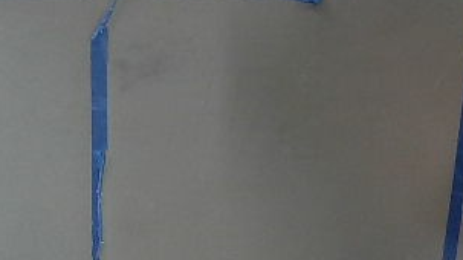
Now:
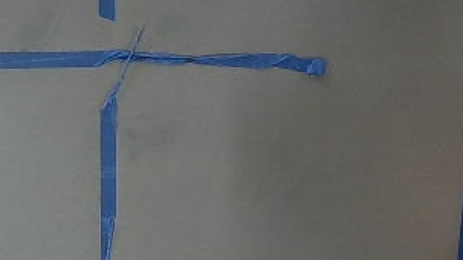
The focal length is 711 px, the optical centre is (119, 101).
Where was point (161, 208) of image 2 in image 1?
[153, 141]
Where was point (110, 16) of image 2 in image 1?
out of view
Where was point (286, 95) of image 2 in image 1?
[281, 24]
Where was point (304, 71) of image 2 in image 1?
out of view
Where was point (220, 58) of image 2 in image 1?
out of view
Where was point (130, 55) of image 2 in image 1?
out of view
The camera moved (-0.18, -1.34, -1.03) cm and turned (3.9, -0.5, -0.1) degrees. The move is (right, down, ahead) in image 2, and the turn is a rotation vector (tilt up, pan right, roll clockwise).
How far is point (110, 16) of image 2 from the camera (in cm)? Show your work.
Same point in image 1: out of view, so can't triangulate
Depth: about 42.9 cm
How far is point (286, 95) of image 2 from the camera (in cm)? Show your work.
Same point in image 1: (281, 24)
Lens distortion: small
Corrected for the turn = (281, 24) rotated by (-3.9, 0.5, 0.1) degrees = (287, 73)
Shift in y = 73 - 95 = -22 px
Pixels from centre = 73 - 101 = -28 px
Depth = (focal length * move down - pixels from centre * move ahead) / shift = (711 * (-1.34) - (-28) * (-1.03)) / (-22) = (-952.74 - 28.84) / (-22) = -981.58 / (-22) = 44.6 cm
